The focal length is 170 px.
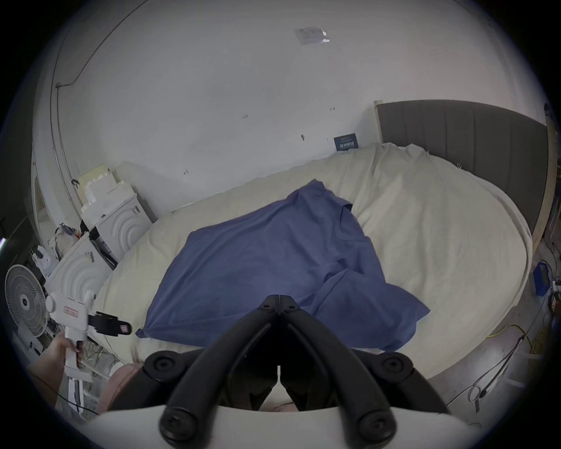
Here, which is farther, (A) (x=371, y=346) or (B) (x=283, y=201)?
(B) (x=283, y=201)

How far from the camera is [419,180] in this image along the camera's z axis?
42.5 centimetres

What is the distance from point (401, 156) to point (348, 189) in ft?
1.33

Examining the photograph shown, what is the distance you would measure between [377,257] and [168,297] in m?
0.54

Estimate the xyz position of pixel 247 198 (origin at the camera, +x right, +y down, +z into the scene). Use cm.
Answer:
(-16.7, -13.6, 82.7)

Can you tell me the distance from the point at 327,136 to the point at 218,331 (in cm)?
126.4

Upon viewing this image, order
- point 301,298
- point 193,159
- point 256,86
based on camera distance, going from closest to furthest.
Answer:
point 301,298, point 256,86, point 193,159

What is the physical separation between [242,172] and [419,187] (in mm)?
1146

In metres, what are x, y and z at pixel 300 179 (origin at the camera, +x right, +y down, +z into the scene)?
(0.099, -0.227, 0.806)

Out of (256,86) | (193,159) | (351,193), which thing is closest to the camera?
(351,193)

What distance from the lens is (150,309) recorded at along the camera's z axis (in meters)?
0.35

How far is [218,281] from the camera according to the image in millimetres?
389

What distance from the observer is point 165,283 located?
43.5 centimetres

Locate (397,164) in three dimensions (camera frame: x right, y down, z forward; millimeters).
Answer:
(499, -258, 566)

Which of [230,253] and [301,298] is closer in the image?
[301,298]

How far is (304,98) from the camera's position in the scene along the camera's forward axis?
0.94 m

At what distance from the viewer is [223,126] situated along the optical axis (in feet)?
3.41

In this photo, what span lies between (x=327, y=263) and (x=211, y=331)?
10.83 inches

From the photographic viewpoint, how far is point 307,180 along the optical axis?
2.505 ft

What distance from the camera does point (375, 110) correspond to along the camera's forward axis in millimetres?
889

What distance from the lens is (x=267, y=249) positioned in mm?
440

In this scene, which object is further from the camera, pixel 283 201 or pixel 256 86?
pixel 256 86

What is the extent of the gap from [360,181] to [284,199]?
11.58 inches
